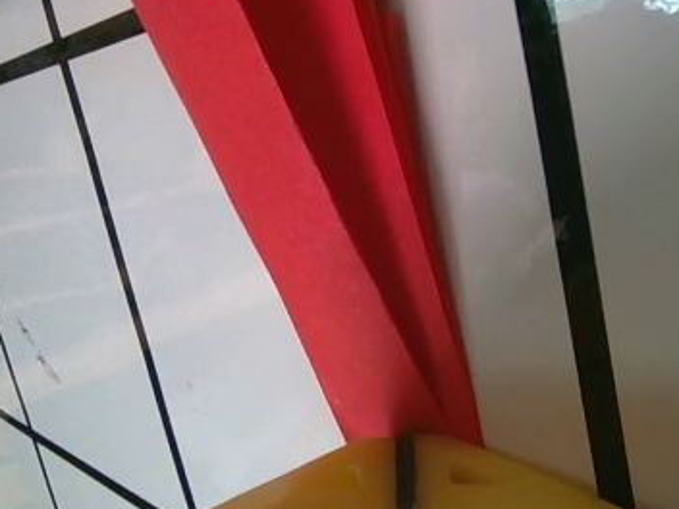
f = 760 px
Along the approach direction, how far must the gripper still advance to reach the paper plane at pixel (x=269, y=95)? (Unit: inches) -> 0.4 inches
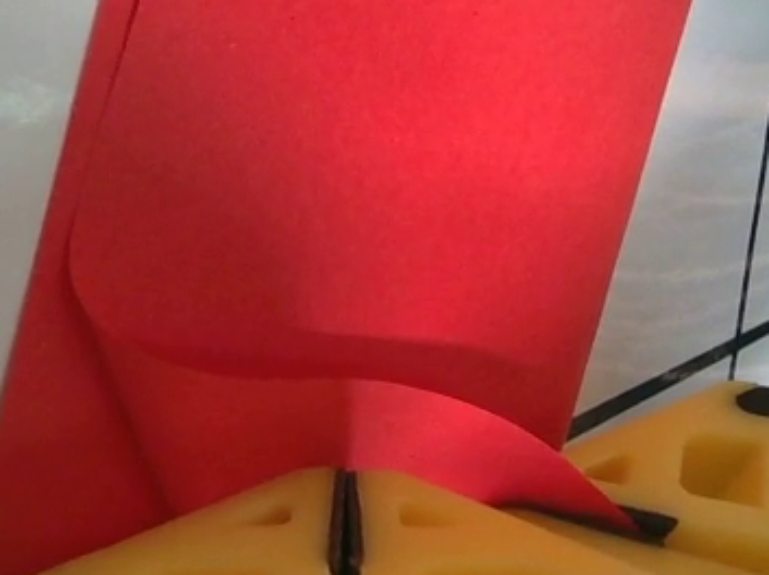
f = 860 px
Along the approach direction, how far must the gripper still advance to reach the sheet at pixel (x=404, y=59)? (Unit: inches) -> 0.9 inches
